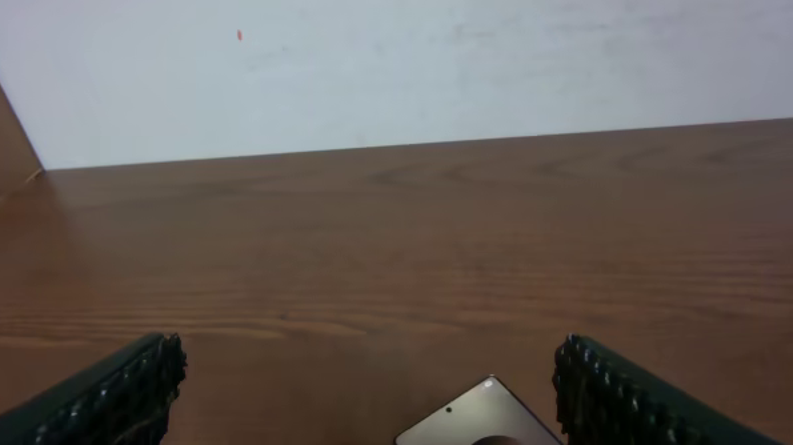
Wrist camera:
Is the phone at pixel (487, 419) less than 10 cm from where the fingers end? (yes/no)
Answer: No
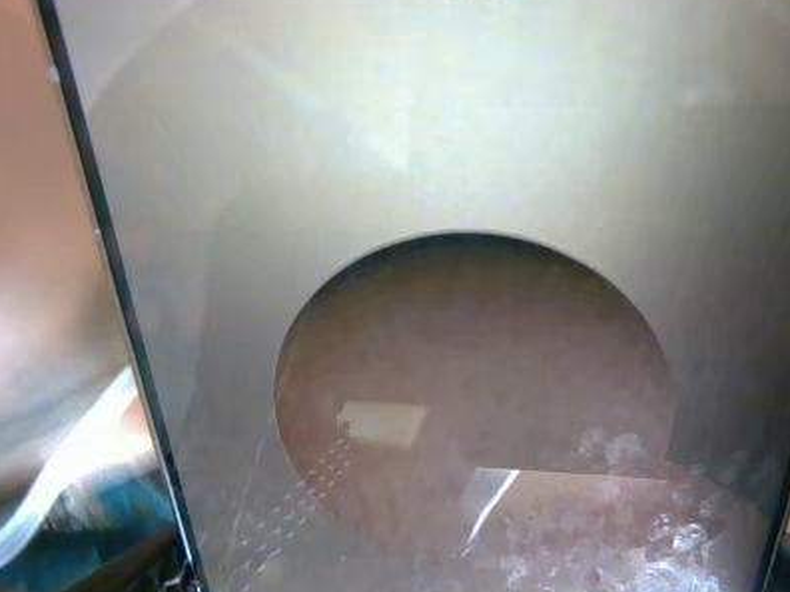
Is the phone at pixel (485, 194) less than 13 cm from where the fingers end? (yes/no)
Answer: Yes
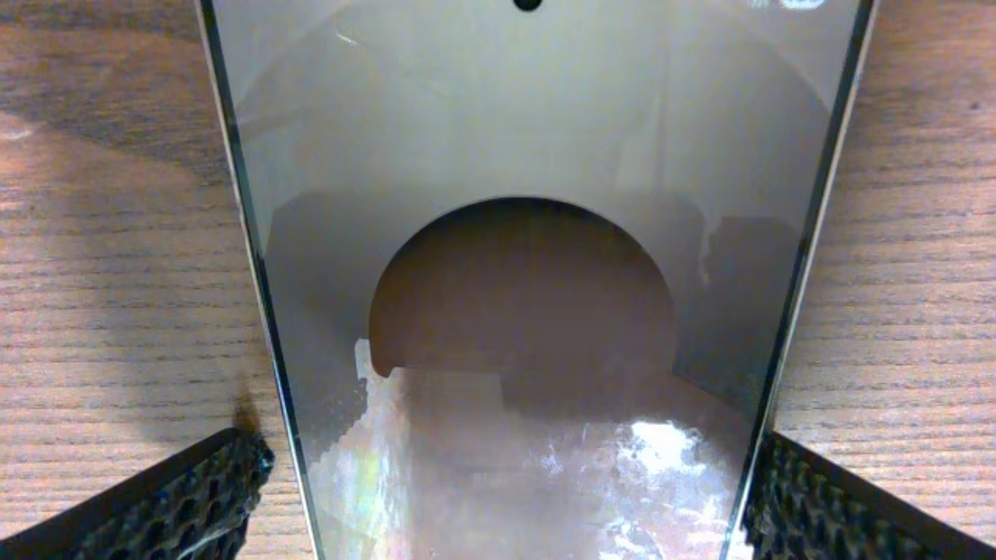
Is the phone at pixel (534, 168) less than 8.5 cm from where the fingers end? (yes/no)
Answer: Yes
